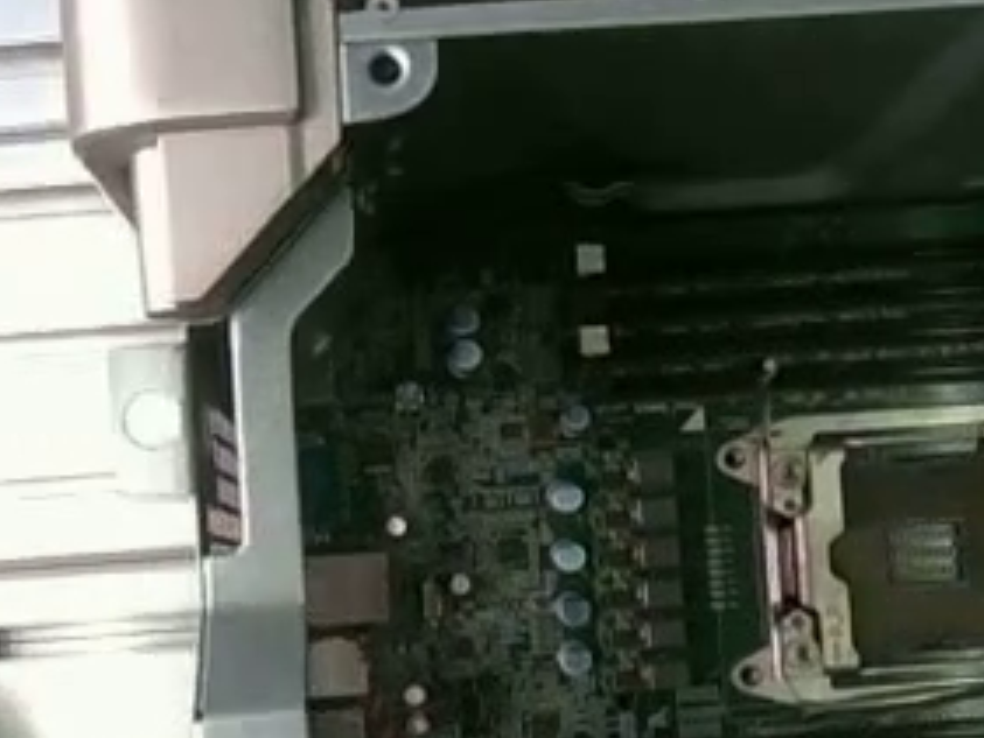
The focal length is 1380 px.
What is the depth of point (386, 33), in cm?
20.7
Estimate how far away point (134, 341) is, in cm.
37.4
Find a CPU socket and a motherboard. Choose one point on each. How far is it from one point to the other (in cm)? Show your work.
CPU socket: pixel (922, 547), depth ≈ 35.2 cm
Motherboard: pixel (884, 659), depth ≈ 35.2 cm
Offset across the image ≈ 3.0 cm
Depth offset = 35.2 - 35.2 = 0.0 cm
Total distance = √(offset across the image² + depth offset²) = √(3.0² + 0.0²) = 3.0 cm
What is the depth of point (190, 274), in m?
0.21
